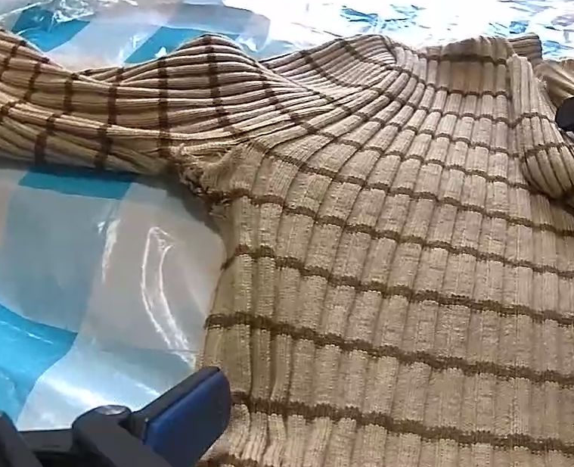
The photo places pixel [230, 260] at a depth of 0.20 m.
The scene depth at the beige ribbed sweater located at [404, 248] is 0.21 m.
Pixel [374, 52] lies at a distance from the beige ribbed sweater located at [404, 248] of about 0.16 m.
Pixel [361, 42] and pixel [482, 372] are 0.23 m apart.
